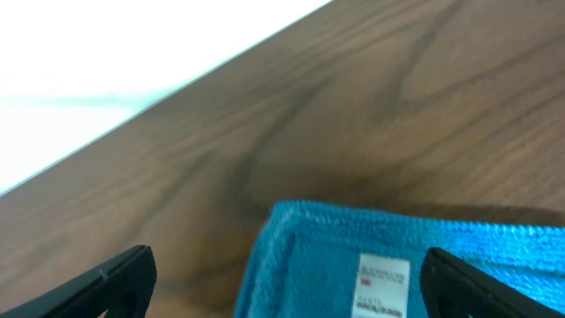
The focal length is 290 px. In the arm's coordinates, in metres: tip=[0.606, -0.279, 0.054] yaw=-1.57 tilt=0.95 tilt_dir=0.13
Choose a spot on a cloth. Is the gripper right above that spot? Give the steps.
Cloth: pixel (318, 257)
Spot straight below the gripper: (300, 276)
Gap right in the image ≈ 0.009 m
Gap up in the image ≈ 0.008 m
Image right, in the arm's axes = (cos(yaw), sin(yaw)) = (cos(-1.57), sin(-1.57)) = (0.001, -1.000)
Image up, in the arm's axes = (-sin(yaw), cos(yaw)) = (1.000, 0.001)
Move = gap right * image right + gap up * image up = 0.009 * (0.001, -1.000) + 0.008 * (1.000, 0.001) = (0.008, -0.009) m
Target = tip + move = (0.606, -0.279) + (0.008, -0.009) = (0.614, -0.288) m
Length of the move = sqrt(0.008^2 + (-0.009)^2) = 0.012 m
Lined up (within 0.02 m)? 0.012 < 0.02, so yes
